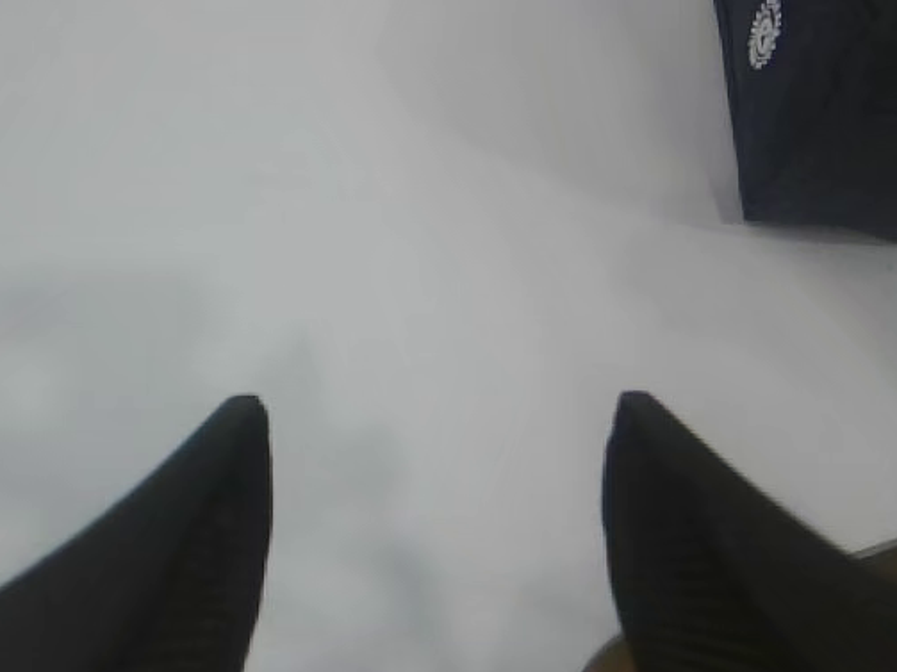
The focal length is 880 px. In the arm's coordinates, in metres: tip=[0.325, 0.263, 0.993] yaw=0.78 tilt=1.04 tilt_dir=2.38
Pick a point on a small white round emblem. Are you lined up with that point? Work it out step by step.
Small white round emblem: at (765, 31)
Going straight down, the gripper lands: below the picture
Gap right in the picture ~ 0.158 m
Gap up in the picture ~ 0.295 m
Picture right, in the arm's axes = (cos(yaw), sin(yaw)) = (cos(0.78), sin(0.78)) = (0.711, 0.703)
Picture up, in the arm's axes = (-sin(yaw), cos(yaw)) = (-0.703, 0.711)
Move = gap right * picture right + gap up * picture up = 0.158 * (0.711, 0.703) + 0.295 * (-0.703, 0.711) = (-0.095, 0.321) m
New position = tip + move = (0.325, 0.263) + (-0.095, 0.321) = (0.230, 0.584) m
Length of the move = sqrt((-0.095)**2 + 0.321**2) = 0.335 m
Lined up (within 0.02 m)? 0.335 >= 0.02, so no
